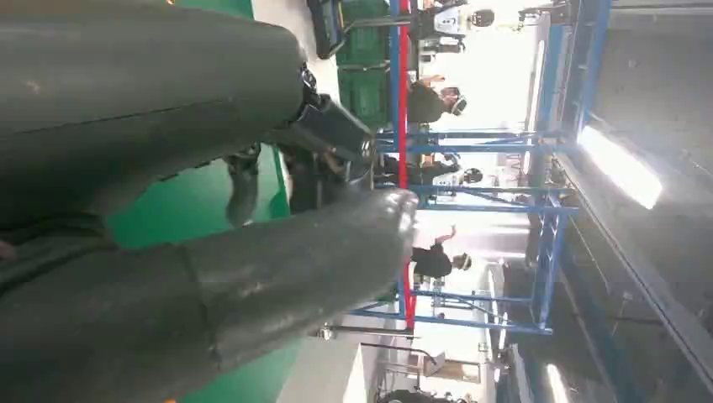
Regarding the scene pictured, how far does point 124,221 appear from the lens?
1.436 ft
